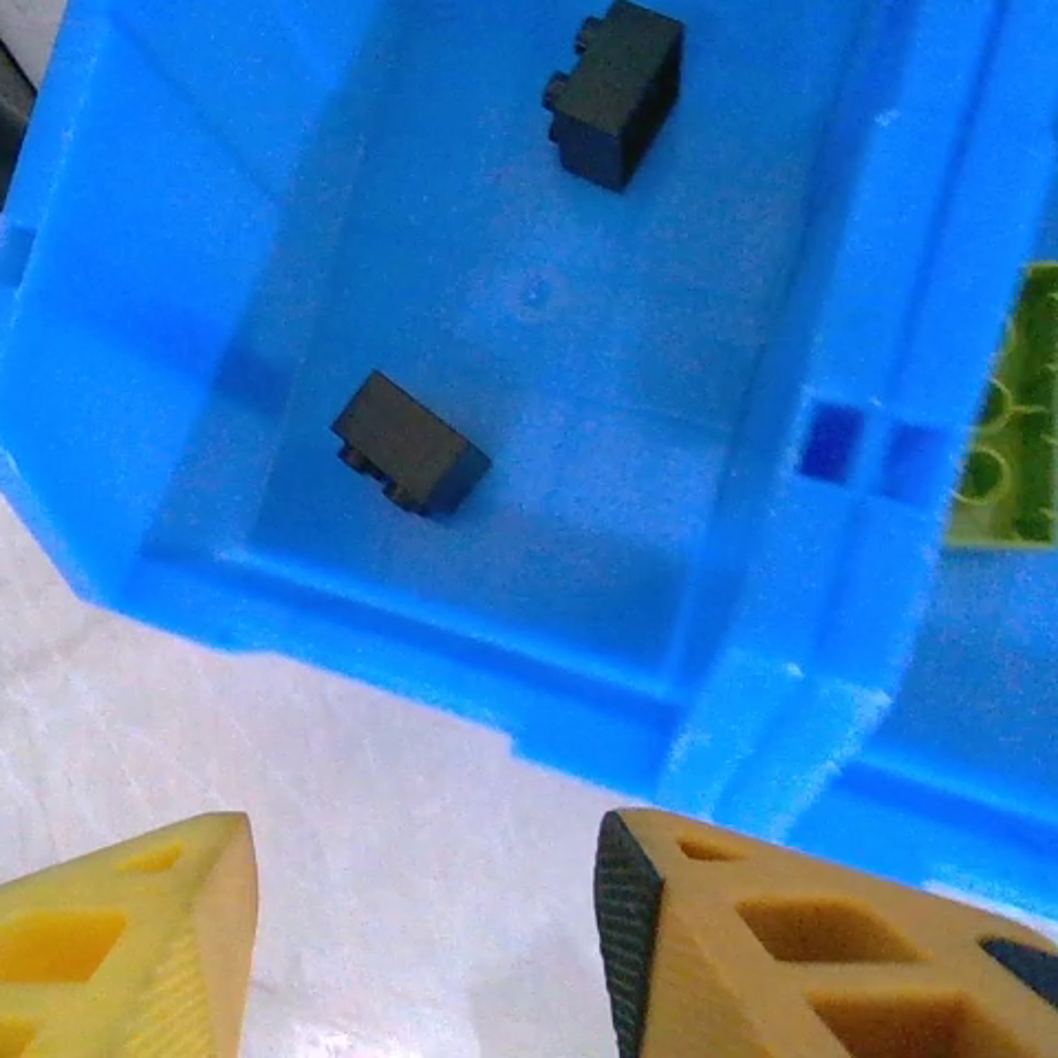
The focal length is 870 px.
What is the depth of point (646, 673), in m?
0.224
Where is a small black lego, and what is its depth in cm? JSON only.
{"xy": [611, 109], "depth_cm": 21.2}
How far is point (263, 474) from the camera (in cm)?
25.7
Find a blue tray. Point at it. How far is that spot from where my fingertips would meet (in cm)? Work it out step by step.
Where the fingertips would meet: pixel (426, 858), depth ≈ 9.3 cm
Blue tray: pixel (715, 369), depth ≈ 22.8 cm
Ahead = object depth − fingertip depth = 22.8 − 9.3 = 13.5 cm
Right of the fingertips ≈ 7.8 cm
Down from the fingertips ≈ -7.8 cm
Total distance = √(ahead² + right² + down²) = √(13.5² + 7.8² + (-7.8)²) = 17.4 cm
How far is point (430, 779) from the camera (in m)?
0.241
